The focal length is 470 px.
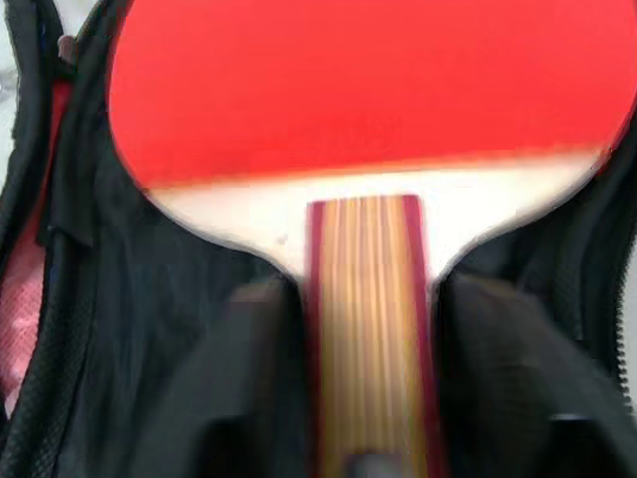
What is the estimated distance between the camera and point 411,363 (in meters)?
0.08

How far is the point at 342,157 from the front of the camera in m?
0.11

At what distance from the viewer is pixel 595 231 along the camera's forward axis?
0.11 meters

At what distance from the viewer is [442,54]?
12.0cm

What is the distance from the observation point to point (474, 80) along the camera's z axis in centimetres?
11.5

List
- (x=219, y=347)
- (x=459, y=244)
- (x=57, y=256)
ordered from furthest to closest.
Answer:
(x=57, y=256), (x=459, y=244), (x=219, y=347)

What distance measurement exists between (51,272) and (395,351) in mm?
108

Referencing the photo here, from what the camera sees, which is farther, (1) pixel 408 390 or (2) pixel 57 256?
(2) pixel 57 256

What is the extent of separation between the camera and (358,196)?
0.10m

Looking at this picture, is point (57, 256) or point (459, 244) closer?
point (459, 244)

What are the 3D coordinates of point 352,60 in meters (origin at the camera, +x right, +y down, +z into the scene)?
(0.009, -0.047, 0.123)

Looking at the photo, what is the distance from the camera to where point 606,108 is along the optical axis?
0.11 meters

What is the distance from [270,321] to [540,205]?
0.06m

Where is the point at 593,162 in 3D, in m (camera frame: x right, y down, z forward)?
(0.062, -0.017, 0.104)

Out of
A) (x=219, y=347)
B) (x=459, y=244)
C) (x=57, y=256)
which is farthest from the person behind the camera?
(x=57, y=256)

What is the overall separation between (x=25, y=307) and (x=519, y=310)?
134 mm

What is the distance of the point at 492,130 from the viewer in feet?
0.36

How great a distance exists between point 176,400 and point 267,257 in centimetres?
4.5

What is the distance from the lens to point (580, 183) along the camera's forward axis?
10.4 cm

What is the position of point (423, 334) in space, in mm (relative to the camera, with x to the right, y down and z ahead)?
(19, 18, 86)

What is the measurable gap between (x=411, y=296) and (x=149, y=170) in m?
0.07

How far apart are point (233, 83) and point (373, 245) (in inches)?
2.46

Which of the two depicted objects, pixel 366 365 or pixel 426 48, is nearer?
pixel 366 365
